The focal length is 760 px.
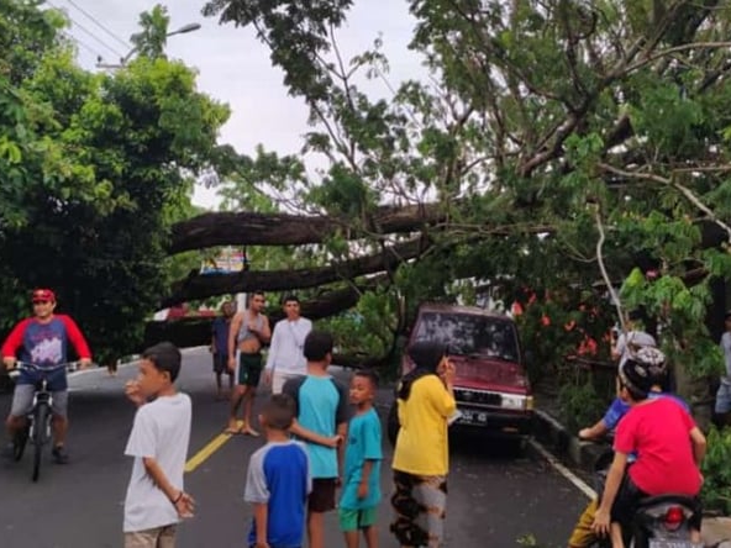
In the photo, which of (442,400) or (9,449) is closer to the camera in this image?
(442,400)

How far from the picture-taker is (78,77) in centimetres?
1137

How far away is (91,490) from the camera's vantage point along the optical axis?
7.22m

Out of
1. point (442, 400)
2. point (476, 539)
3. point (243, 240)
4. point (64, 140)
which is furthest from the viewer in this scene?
point (243, 240)

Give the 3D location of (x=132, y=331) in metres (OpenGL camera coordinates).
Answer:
(-3.90, -0.96, -12.95)

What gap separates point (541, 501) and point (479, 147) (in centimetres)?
757

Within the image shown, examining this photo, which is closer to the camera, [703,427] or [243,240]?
[703,427]

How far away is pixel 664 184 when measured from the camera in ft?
27.9

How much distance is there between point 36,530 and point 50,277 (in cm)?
700

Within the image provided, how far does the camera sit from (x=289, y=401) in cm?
421

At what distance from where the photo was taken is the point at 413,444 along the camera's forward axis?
5041 mm

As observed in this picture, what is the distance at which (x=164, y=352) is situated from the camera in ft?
13.2

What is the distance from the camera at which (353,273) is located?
14857 millimetres

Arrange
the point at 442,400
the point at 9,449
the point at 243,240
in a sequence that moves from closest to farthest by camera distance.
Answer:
the point at 442,400, the point at 9,449, the point at 243,240

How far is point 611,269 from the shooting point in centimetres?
1025

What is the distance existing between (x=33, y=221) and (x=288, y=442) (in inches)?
349

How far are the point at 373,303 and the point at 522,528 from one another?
27.8 feet

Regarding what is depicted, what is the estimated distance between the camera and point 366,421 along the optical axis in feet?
16.2

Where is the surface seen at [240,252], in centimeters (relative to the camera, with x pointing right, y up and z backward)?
(-318, 55, -1952)

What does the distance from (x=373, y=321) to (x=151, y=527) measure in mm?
12053

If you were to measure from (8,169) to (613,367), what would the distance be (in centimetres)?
964

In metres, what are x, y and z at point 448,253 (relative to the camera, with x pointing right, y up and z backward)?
(1.43, 0.35, -12.99)

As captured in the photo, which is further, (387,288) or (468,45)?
(387,288)
